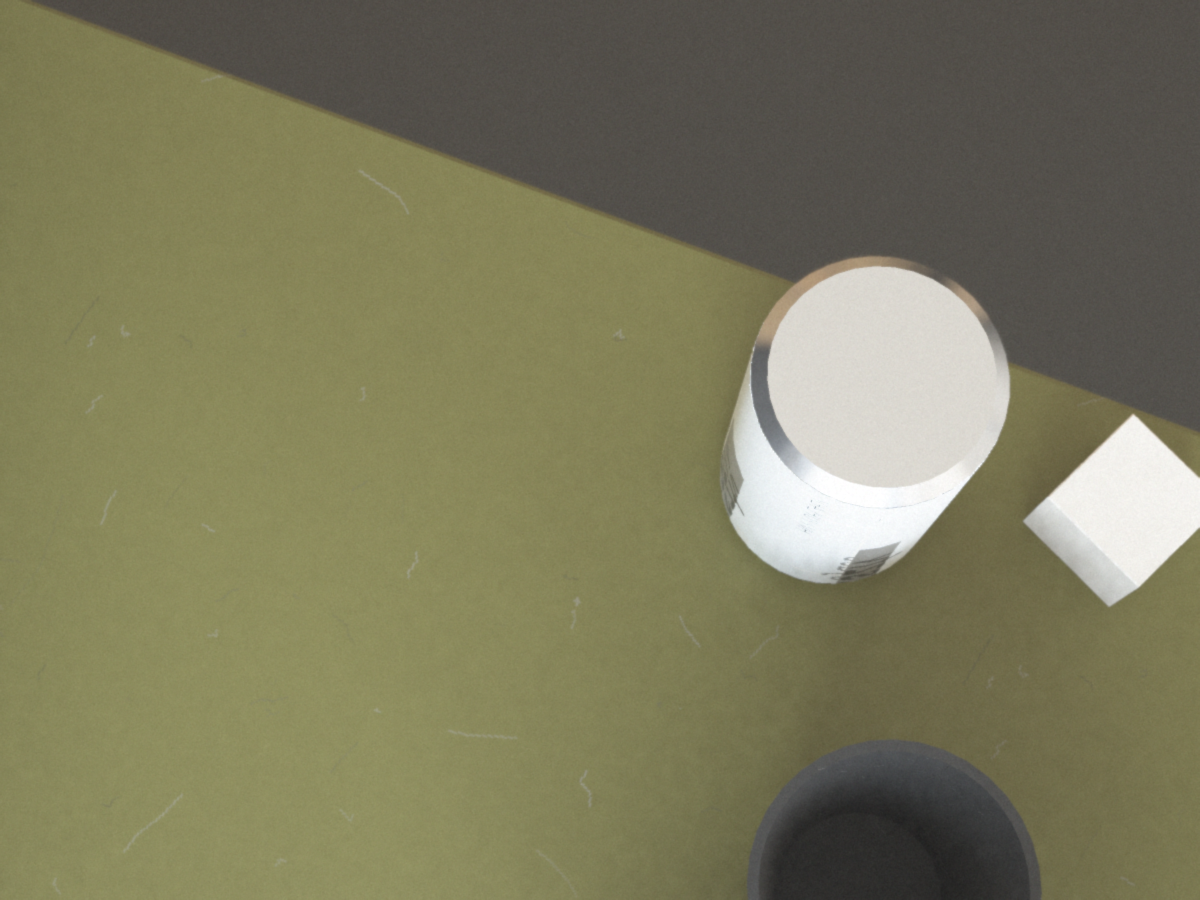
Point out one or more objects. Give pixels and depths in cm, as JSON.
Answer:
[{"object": "can", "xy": [860, 417], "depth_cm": 56.1}]

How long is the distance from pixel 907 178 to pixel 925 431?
0.927 m

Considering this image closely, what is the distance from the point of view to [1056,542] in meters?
0.669

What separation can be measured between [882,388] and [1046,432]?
14.1 centimetres

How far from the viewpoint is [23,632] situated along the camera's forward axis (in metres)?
0.668

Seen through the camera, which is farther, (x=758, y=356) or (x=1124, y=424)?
(x=1124, y=424)

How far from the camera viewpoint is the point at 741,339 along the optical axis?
0.692 meters

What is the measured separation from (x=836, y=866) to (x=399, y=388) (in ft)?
0.639

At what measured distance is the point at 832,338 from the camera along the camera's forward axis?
1.855ft

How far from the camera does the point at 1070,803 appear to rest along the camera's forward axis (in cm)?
66.1

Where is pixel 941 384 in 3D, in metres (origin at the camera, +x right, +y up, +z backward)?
(0.086, 0.016, -0.563)

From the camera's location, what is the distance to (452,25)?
1482 millimetres

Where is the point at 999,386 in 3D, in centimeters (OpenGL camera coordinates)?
(10.1, 1.6, -56.4)

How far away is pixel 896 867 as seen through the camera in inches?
25.68

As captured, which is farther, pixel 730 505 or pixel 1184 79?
pixel 1184 79

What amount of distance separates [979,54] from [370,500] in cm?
91.0

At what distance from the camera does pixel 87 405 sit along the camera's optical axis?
684mm
